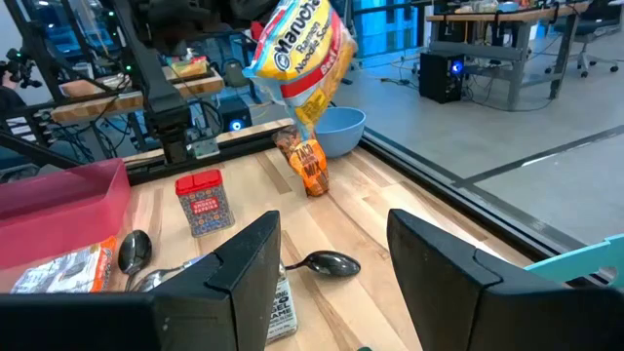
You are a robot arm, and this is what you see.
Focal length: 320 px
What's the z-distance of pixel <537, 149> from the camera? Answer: 232 centimetres from the camera.
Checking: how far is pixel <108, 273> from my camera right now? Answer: It's 40 centimetres away.
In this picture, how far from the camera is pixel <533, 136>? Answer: The depth is 250 centimetres.
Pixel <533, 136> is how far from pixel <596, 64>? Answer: That's roughly 238 centimetres.
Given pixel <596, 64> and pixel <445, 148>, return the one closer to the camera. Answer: Pixel <445, 148> sits closer.
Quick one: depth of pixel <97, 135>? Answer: It's roughly 156 centimetres from the lens.
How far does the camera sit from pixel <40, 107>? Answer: The camera is 146 centimetres from pixel <40, 107>.
